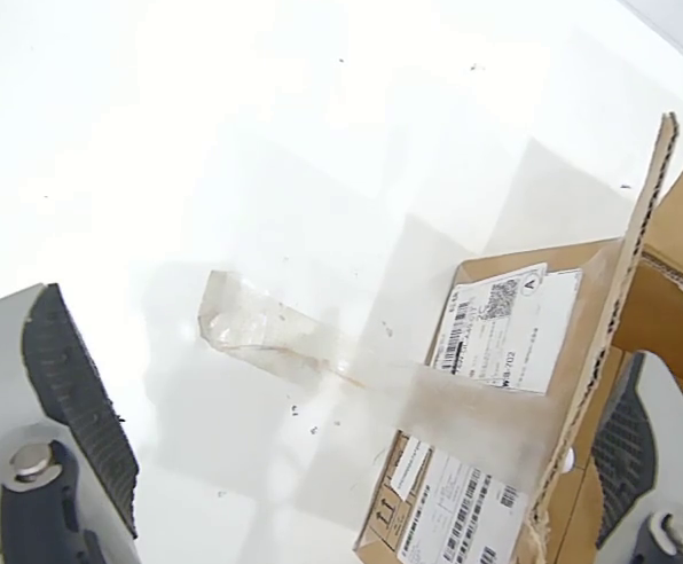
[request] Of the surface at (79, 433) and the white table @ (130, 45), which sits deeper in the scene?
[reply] Looks like the white table @ (130, 45).
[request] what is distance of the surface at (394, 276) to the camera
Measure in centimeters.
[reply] Its depth is about 41.9 centimeters.
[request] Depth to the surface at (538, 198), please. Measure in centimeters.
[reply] Its depth is about 46.7 centimeters.
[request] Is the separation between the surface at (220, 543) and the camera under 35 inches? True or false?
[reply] True.
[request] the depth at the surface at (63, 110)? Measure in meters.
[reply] I'd estimate 0.345 meters.
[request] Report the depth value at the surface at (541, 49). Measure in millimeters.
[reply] Approximately 473 millimeters.
